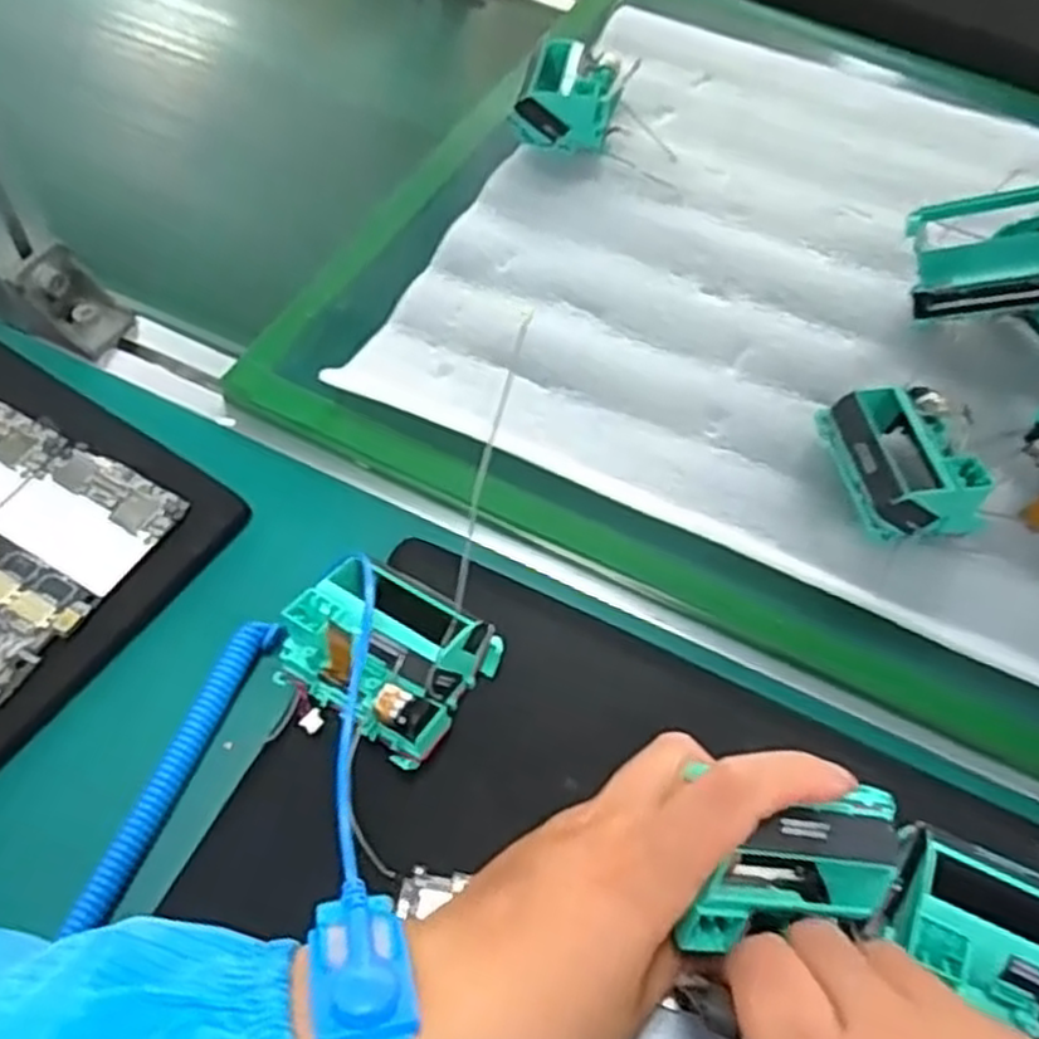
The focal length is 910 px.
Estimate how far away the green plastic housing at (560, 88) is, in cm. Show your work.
Endpoints: (580, 41), (543, 147)
True size: about 6.8 cm
Apparent size = sqrt((580 - 543)^2 + (147 - 41)^2) = 112 px
Depth = focal length * true size / apparent size = 910 * 6.8 / 112 = 55.2 cm
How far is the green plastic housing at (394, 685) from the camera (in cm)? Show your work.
Endpoints: (280, 614), (457, 710)
True size: about 7.9 cm
Apparent size = sqrt((457 - 280)^2 + (710 - 614)^2) = 201 px
Depth = focal length * true size / apparent size = 910 * 7.9 / 201 = 35.8 cm
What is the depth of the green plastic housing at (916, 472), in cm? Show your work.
Endpoints: (837, 473), (990, 473)
True size: about 6.9 cm
Apparent size = 990 - 837 = 153 px
Depth = focal length * true size / apparent size = 910 * 6.9 / 153 = 41.0 cm
